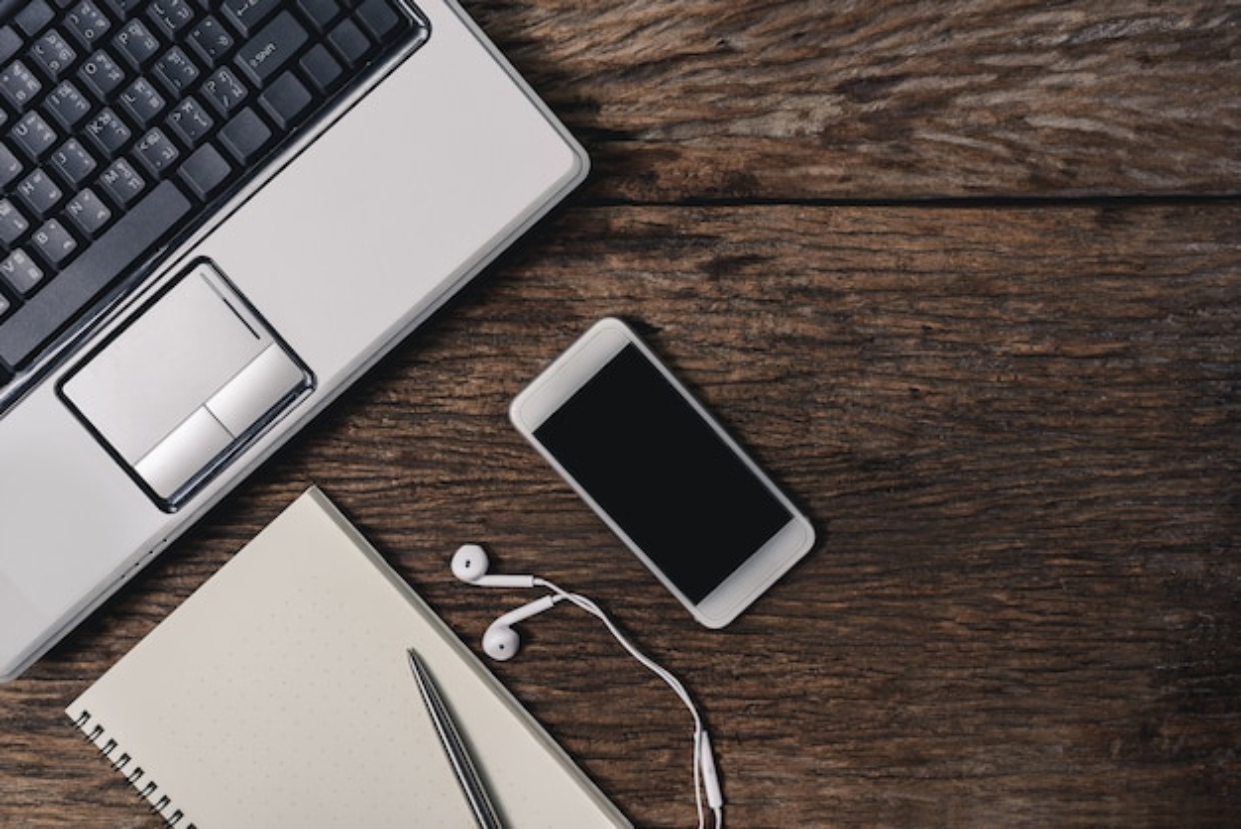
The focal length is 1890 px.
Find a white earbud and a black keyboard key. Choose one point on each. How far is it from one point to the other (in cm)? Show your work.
White earbud: pixel (478, 570), depth ≈ 82.4 cm
Black keyboard key: pixel (272, 48), depth ≈ 74.9 cm
Difference in the image plane ≈ 22.6 cm
Depth difference = 82.4 - 74.9 = 7.5 cm
Total distance = √(difference in the image plane² + depth difference²) = √(22.6² + 7.5²) = 23.8 cm
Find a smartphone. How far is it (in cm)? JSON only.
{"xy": [661, 473], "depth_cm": 81.7}
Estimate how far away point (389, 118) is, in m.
0.764
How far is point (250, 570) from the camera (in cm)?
82.4
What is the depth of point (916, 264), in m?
0.823
